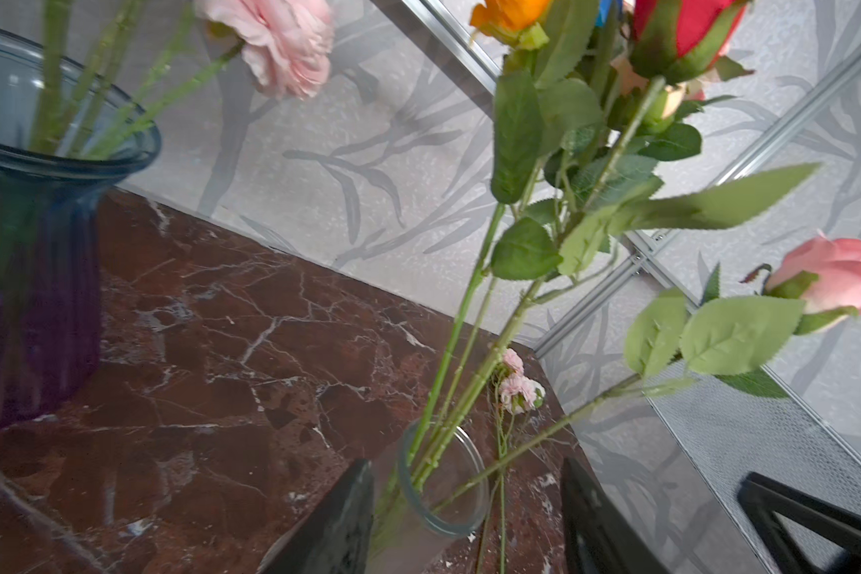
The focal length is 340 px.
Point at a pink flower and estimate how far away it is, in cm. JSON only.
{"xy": [852, 266], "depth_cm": 19.1}
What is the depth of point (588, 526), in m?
0.072
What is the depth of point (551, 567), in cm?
47.8
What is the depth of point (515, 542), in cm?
46.3
